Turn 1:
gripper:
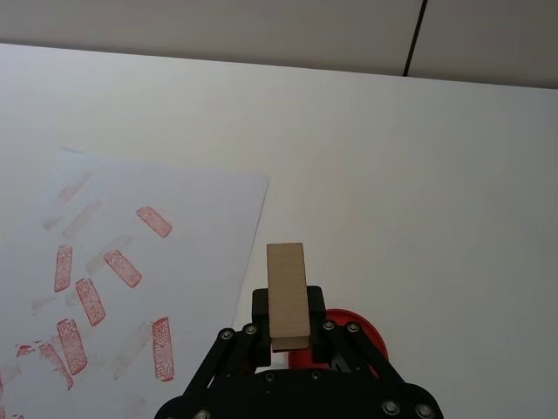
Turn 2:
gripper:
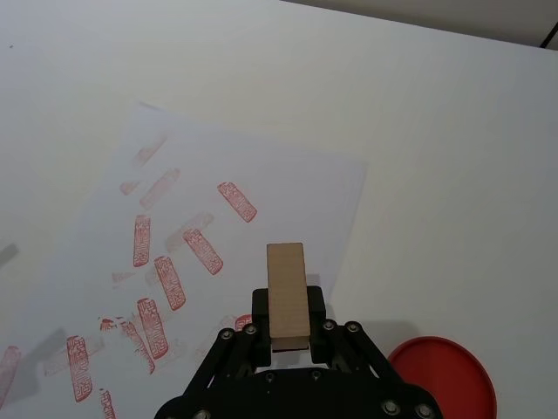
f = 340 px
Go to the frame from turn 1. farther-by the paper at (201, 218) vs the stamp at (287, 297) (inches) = 5.3
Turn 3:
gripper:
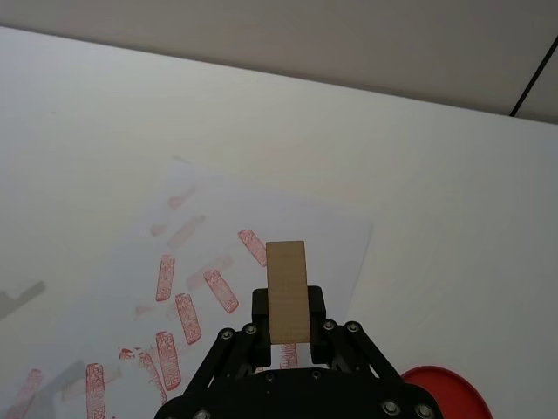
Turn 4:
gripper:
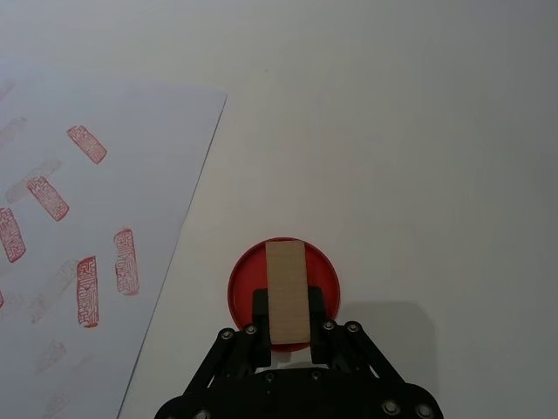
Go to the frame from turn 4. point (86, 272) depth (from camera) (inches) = 8.5
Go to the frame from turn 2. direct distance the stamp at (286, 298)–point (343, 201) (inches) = 5.1
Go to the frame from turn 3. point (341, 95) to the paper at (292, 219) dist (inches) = 6.7
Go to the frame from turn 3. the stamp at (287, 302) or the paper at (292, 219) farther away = paper
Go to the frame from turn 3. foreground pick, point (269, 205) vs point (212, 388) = point (212, 388)
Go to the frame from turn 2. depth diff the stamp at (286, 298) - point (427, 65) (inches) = -5.9
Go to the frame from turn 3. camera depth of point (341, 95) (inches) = 15.3
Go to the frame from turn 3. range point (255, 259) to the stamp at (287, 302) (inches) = 5.5
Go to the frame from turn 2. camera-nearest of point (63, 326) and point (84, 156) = point (63, 326)
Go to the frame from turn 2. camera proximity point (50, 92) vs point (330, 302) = point (330, 302)
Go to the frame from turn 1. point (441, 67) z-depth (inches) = 14.2
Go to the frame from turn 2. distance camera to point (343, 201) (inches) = 10.3
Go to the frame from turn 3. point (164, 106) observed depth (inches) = 15.8
